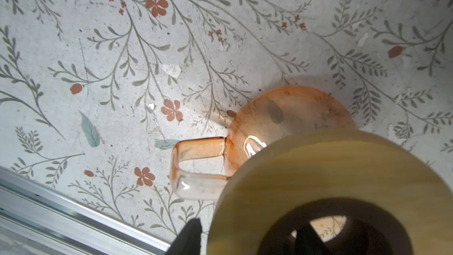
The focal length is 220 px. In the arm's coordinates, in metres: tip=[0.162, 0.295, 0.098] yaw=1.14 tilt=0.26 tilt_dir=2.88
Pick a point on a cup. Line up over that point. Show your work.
Cup: pixel (272, 119)
Going straight down, the gripper lands at: (247, 231)
Offset right in the picture ~ 0.015 m
Offset up in the picture ~ 0.025 m
Picture right, in the arm's axes = (cos(yaw), sin(yaw)) = (cos(1.14), sin(1.14)) = (0.418, 0.909)
Picture up, in the arm's axes = (-sin(yaw), cos(yaw)) = (-0.909, 0.418)
Move = offset right * picture right + offset up * picture up = 0.015 * (0.418, 0.909) + 0.025 * (-0.909, 0.418) = (-0.016, 0.024) m
Goal = tip + move = (0.162, 0.295) + (-0.016, 0.024) = (0.146, 0.319) m
Length of the move = sqrt((-0.016)**2 + 0.024**2) = 0.029 m
Lined up before moving (within 0.02 m)? 0.029 >= 0.02, so no
